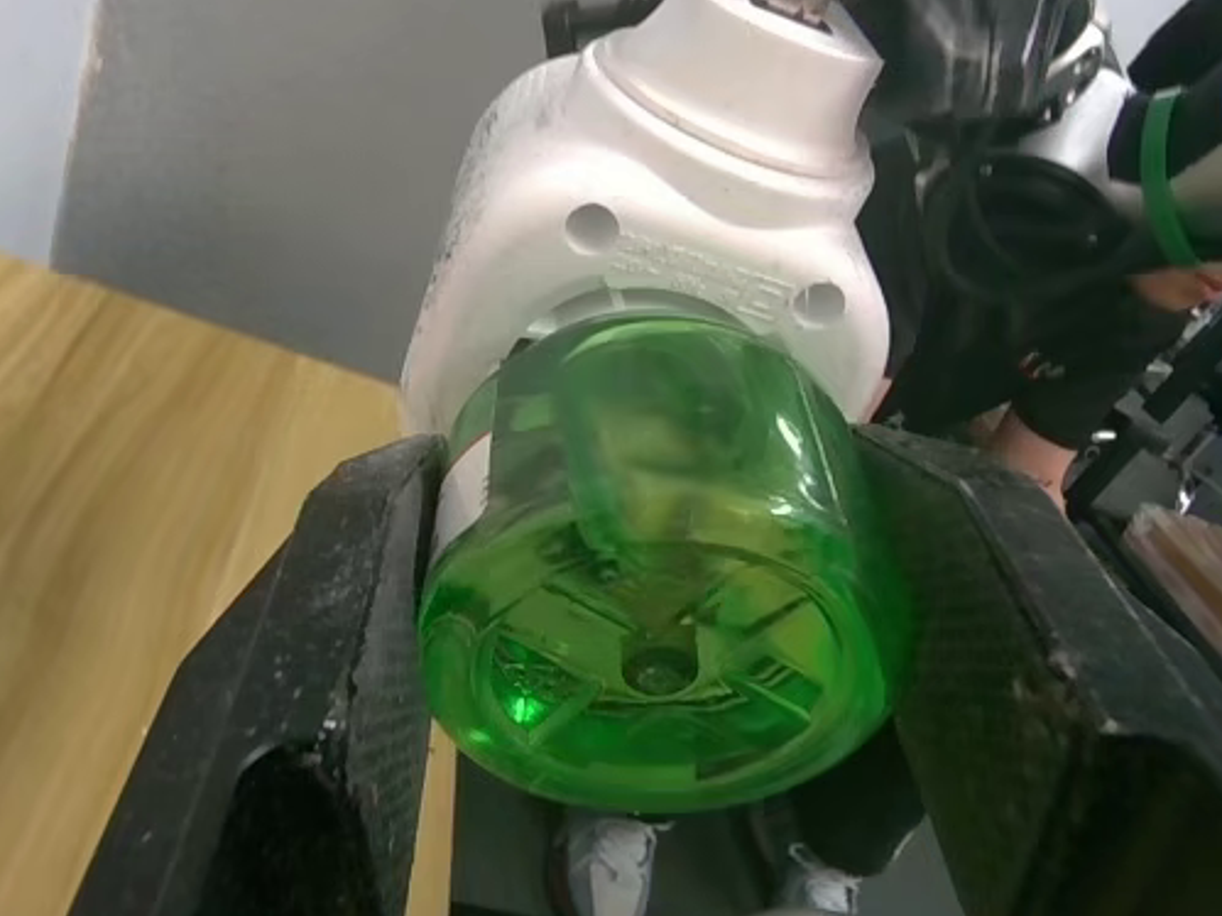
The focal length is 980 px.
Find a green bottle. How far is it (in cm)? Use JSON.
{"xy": [657, 589], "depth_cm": 7.6}
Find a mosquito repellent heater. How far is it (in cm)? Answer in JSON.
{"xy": [640, 221], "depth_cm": 9.8}
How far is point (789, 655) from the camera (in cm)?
7.9
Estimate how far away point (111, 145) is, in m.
0.712
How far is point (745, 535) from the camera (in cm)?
7.2
